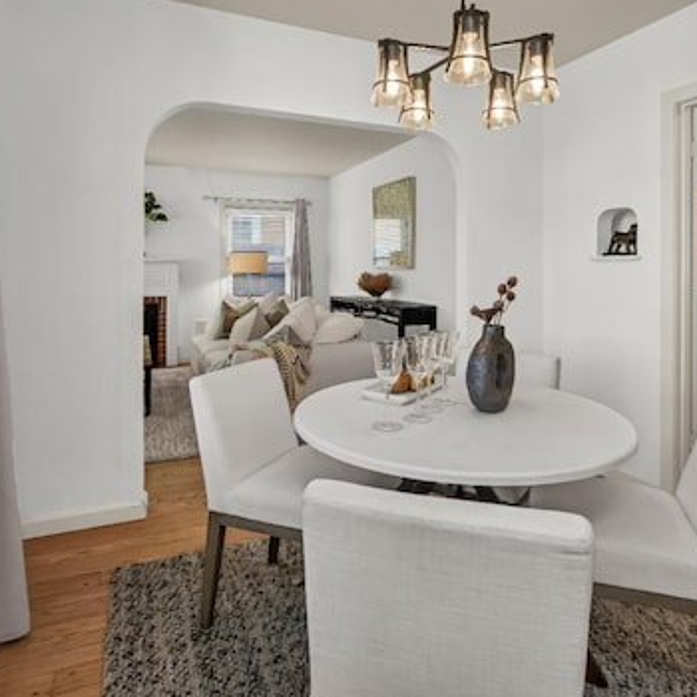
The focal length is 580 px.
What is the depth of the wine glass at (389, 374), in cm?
197.5
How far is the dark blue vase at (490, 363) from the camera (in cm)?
185.9
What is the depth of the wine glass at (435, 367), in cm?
209.4
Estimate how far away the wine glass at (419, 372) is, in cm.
205.5
